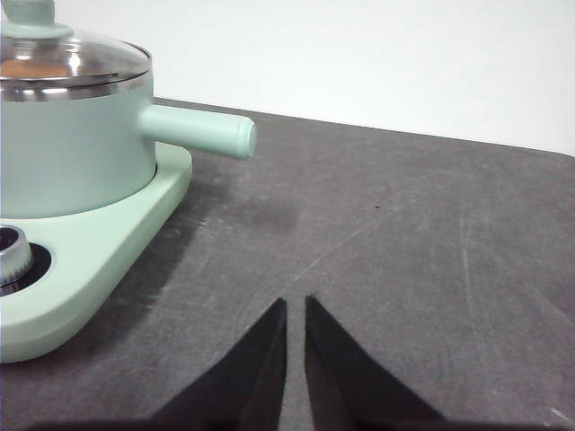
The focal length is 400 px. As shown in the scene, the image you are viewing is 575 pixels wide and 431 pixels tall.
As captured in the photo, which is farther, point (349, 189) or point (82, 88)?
point (349, 189)

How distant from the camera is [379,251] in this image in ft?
1.273

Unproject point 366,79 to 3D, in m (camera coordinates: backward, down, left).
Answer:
(-0.689, -0.229, -0.121)

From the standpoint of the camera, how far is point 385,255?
1.262 feet

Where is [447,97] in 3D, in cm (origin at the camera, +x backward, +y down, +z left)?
(-68.7, -19.7, -25.8)

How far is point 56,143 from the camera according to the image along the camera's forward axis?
258mm

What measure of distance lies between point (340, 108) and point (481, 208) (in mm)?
324

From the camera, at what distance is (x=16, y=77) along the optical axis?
9.25 inches

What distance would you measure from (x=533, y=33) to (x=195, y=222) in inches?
23.26

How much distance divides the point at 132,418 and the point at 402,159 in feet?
1.640

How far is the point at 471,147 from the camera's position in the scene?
27.21 inches

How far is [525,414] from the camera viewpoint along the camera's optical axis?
252mm

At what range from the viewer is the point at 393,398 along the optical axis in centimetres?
7.1

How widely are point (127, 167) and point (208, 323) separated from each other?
0.131 m

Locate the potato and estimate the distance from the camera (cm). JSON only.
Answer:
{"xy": [22, 67], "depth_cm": 24.1}

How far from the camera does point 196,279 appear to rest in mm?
326

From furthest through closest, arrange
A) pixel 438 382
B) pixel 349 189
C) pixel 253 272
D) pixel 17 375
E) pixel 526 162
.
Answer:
pixel 526 162 → pixel 349 189 → pixel 253 272 → pixel 438 382 → pixel 17 375

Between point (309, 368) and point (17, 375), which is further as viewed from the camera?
point (17, 375)
